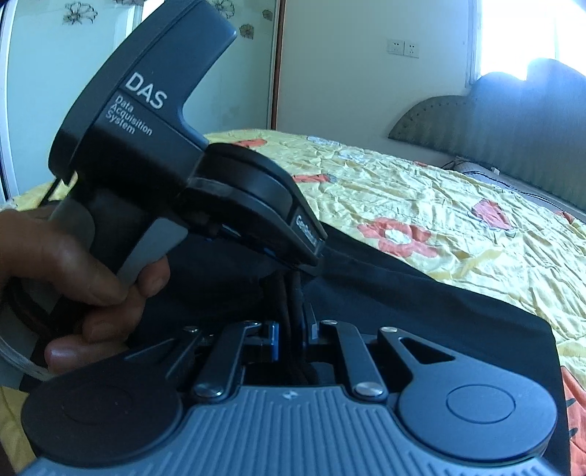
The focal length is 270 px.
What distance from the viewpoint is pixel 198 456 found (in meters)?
0.036

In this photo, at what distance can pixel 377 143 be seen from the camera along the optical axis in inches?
56.94

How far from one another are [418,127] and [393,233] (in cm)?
124.8

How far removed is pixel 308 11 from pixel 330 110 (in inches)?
28.72

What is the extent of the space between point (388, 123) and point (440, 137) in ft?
0.999

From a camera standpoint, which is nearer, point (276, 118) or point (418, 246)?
point (418, 246)

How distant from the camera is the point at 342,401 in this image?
52 mm

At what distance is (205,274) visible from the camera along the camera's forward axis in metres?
0.201

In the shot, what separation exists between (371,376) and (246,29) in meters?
1.689

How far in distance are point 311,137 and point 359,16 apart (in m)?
1.083

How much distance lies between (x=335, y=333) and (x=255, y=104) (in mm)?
1660

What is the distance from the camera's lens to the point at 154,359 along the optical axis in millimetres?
67

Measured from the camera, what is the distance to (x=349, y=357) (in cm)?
7.0

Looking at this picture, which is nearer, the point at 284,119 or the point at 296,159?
the point at 296,159

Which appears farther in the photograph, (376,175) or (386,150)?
(386,150)

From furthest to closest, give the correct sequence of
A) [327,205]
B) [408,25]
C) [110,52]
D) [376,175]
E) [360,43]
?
1. [360,43]
2. [408,25]
3. [110,52]
4. [376,175]
5. [327,205]

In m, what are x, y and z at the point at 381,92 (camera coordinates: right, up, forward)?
(0.501, 0.870, 1.311)

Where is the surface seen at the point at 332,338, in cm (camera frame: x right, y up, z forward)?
(1.4, -3.2, 9.1)

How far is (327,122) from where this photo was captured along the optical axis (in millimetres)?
1549

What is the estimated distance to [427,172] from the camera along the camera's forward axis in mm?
642

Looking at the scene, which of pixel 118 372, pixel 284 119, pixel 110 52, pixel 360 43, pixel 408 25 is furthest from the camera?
pixel 284 119

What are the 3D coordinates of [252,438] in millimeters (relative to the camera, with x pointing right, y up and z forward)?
(-7, -36, 42)

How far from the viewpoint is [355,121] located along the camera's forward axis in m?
1.462
